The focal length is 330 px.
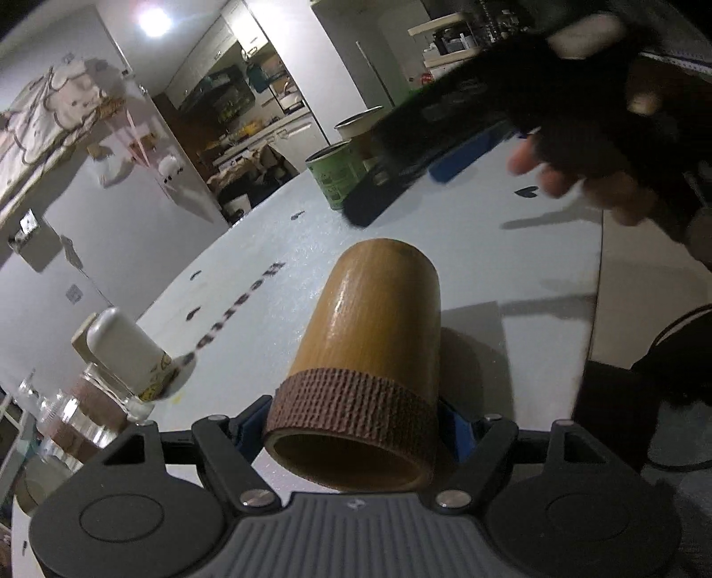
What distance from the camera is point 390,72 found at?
165.2 cm

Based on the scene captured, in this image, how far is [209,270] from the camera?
0.535m

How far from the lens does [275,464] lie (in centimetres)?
18.5

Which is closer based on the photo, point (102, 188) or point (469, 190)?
point (469, 190)

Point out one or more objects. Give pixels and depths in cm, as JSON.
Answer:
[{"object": "empty wooden cup", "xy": [373, 337], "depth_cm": 12.3}, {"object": "white table", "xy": [276, 319], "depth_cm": 31.0}]

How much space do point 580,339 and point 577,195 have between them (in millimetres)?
178

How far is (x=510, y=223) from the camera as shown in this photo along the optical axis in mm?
255

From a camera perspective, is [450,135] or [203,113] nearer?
[450,135]

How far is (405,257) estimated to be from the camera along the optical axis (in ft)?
0.519

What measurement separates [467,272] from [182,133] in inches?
144.69

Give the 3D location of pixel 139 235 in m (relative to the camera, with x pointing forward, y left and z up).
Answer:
(1.015, 0.803, 0.331)

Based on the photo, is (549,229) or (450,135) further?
(549,229)

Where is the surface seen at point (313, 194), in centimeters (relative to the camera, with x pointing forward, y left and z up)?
(58.1, 7.6, 24.2)

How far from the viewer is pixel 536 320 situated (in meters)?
0.176

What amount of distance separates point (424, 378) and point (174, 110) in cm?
383.9

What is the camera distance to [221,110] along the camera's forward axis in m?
2.801

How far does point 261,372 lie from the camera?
10.23 inches

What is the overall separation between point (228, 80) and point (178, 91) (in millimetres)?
602
